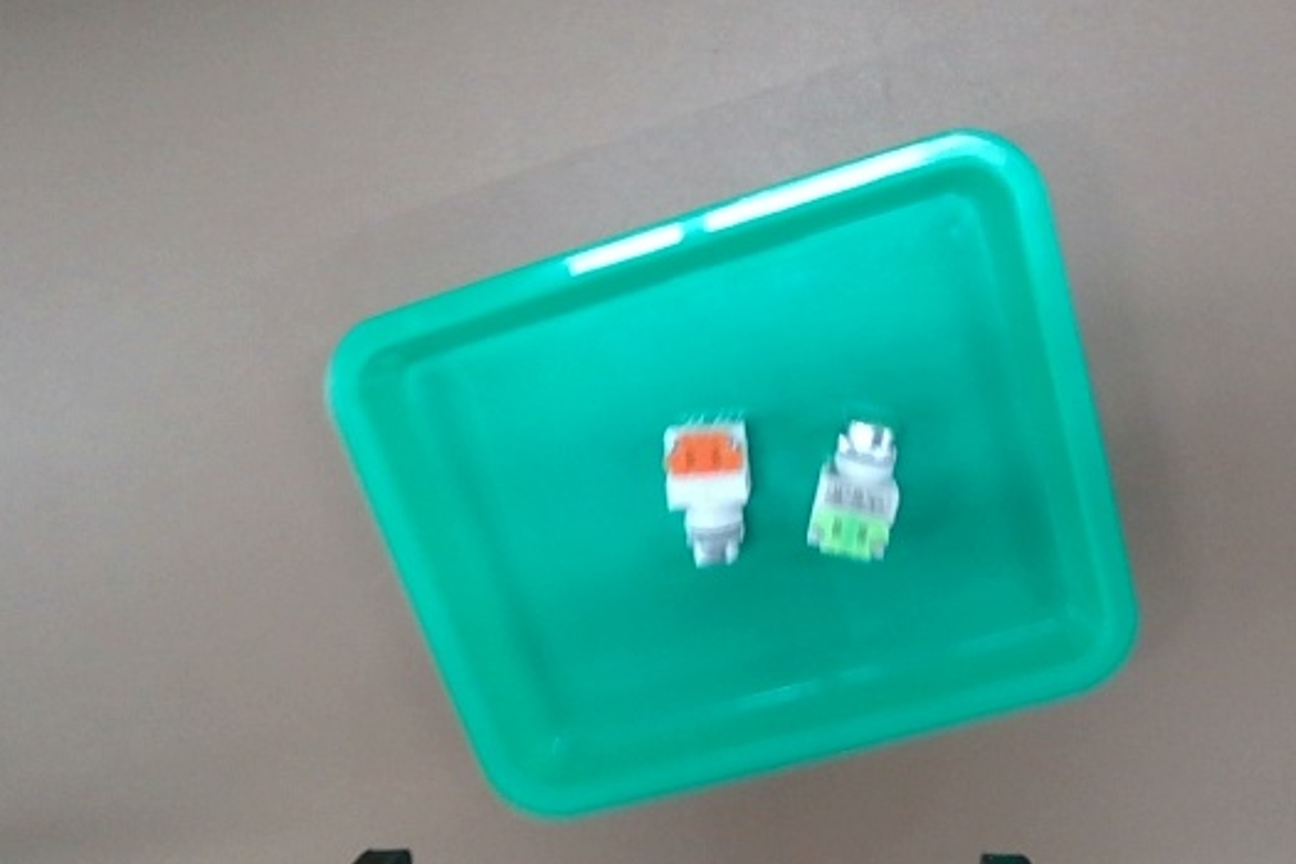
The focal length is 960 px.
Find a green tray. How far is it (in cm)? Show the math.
Location: (887, 287)
Opposite edges: (413, 598), (1087, 388)
Apparent span = sqrt((1087 - 413)**2 + (598 - 388)**2) = 706 px
Physical span ~ 32.6 cm
Distance = focal length * physical span / apparent span = 960 * 32.6 / 706 = 44.3 cm
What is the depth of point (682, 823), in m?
0.514
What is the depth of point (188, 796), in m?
0.526
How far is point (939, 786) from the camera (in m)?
0.501
